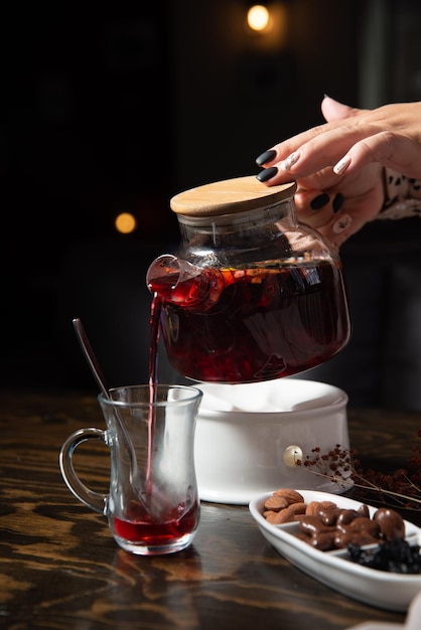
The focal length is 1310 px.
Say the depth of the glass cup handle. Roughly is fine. 89 centimetres.
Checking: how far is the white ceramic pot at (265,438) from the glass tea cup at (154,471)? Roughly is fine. 13 centimetres.
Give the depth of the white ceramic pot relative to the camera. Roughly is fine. 96 centimetres.
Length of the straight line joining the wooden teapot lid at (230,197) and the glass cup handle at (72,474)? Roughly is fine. 23 centimetres.
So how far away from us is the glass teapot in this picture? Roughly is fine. 94 centimetres.
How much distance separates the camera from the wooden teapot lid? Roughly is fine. 94 centimetres.
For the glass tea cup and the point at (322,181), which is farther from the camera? The point at (322,181).
